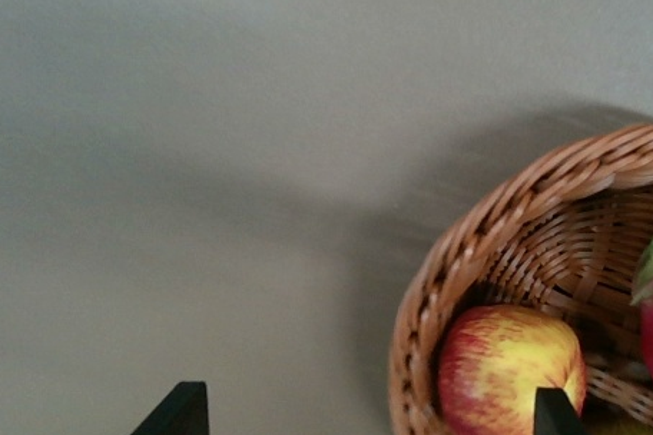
In which lateral direction, left or right, does the apple at (503, 382) sit relative to the gripper?
A) right
B) left
Answer: A
remaining fingertip advance to the apple at (503, 382)?
A) 3.1 centimeters
B) 6.7 centimeters
C) 14.8 centimeters
D) 32.4 centimeters
Answer: B
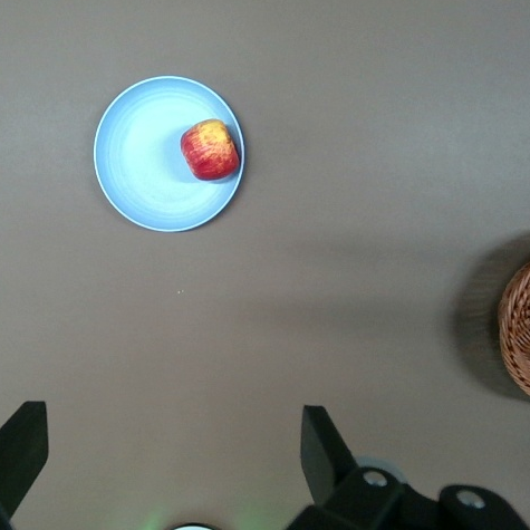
In which lateral direction, left or right, does the apple sit relative to the gripper?
A) left
B) right
Answer: B
remaining fingertip advance to the apple?
A) 18.5 centimeters
B) 72.1 centimeters
C) 36.5 centimeters
D) 142.4 centimeters
Answer: C
